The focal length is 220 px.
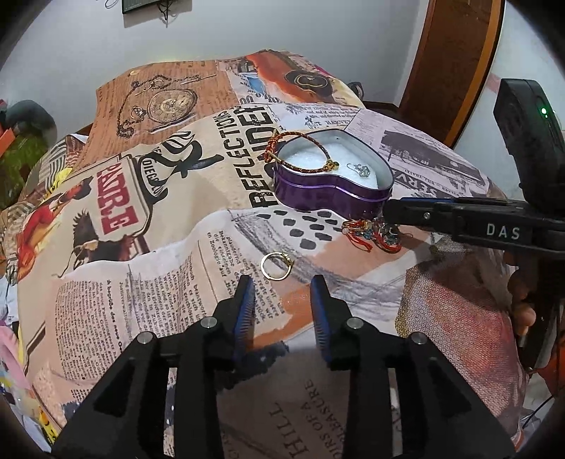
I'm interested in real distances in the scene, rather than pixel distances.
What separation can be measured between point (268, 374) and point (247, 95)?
0.511 m

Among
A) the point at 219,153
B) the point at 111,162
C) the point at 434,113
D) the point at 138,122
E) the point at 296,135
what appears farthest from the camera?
the point at 434,113

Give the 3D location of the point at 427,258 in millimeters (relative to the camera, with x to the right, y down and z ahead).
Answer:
(112, 24, 140)

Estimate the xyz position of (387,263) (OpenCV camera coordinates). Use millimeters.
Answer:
(73, 25, 138)

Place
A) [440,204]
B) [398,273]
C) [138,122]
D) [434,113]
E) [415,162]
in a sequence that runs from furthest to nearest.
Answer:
[434,113] > [138,122] > [415,162] > [398,273] > [440,204]

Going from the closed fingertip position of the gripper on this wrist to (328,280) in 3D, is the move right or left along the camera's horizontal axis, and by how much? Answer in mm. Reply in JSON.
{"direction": "right", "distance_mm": 28}

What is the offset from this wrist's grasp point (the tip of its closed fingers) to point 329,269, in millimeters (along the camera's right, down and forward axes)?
(30, -8, 4)

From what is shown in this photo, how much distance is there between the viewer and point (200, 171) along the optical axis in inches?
7.49

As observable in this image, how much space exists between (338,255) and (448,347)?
0.096 metres

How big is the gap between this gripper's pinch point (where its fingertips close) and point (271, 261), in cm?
1.6

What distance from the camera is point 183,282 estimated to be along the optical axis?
0.417ft

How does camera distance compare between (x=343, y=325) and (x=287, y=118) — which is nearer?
(x=343, y=325)

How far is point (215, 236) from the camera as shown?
0.143 m

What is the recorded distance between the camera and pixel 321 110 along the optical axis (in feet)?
0.965

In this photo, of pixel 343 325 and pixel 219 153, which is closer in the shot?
pixel 343 325

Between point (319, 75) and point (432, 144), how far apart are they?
0.512 m

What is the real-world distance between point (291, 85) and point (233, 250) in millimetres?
621

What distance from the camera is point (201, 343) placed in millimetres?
62

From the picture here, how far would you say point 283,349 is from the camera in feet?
0.323

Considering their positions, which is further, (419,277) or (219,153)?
(219,153)

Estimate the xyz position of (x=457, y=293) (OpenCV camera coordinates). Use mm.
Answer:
(118, 45, 107)

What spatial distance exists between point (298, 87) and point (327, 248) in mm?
614

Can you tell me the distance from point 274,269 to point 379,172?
0.126 metres

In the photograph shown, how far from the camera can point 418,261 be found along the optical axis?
0.139 meters

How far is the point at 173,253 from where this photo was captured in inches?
5.86

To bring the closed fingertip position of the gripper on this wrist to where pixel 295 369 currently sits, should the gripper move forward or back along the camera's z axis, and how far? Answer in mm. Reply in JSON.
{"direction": "back", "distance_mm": 40}

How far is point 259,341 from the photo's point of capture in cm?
10.1
